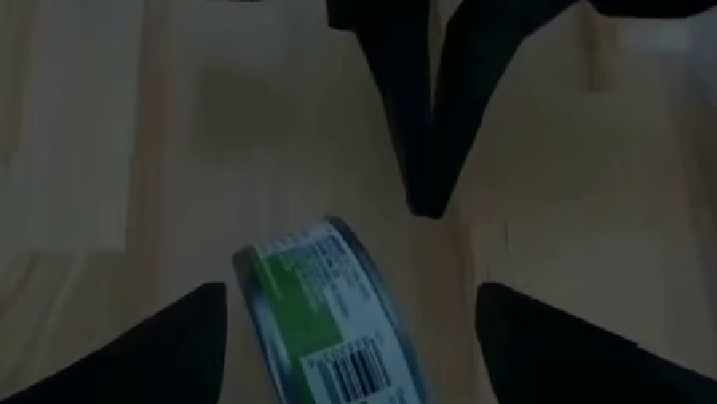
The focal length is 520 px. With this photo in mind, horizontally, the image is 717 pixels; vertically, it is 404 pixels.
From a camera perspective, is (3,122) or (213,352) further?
(3,122)

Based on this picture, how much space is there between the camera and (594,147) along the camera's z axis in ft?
0.830

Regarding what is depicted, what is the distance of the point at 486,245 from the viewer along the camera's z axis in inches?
8.94

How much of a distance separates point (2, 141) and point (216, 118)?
86 millimetres

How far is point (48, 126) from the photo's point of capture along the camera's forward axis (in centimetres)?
20.1

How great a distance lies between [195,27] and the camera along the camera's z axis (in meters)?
0.227

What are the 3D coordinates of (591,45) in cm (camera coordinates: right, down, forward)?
(11.4, -7.7, 27.0)

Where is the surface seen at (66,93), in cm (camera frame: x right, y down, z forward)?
(-12.3, -4.6, 20.6)

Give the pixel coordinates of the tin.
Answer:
(336, 361)

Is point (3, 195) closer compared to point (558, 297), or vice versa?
point (3, 195)

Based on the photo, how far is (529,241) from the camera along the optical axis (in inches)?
9.12

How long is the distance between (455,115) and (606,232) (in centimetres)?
12.2

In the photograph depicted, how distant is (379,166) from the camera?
227mm

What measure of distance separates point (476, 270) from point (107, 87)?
0.572 feet

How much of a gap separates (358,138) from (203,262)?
0.085 m

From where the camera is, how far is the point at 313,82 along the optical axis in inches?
9.12

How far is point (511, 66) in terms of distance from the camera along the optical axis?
25.6 cm

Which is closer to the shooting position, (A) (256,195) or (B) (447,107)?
(B) (447,107)
